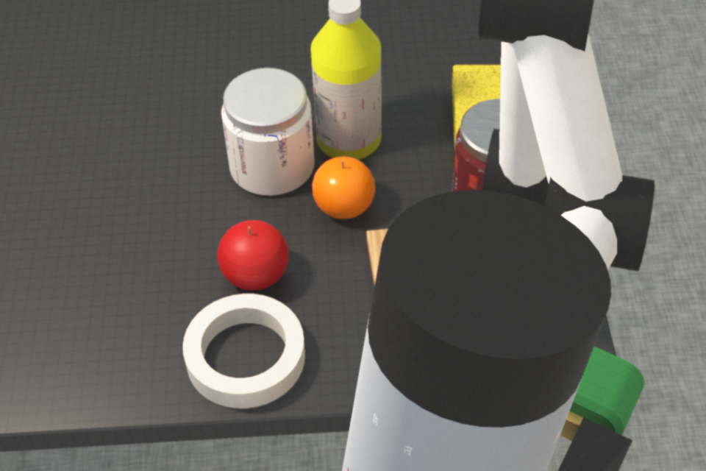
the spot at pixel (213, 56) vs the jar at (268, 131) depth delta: 209 mm
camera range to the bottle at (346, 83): 1122 mm
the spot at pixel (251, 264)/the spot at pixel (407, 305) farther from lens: the spot at pixel (251, 264)
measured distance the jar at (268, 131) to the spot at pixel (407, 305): 704 mm
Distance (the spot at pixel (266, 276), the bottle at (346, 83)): 207 mm
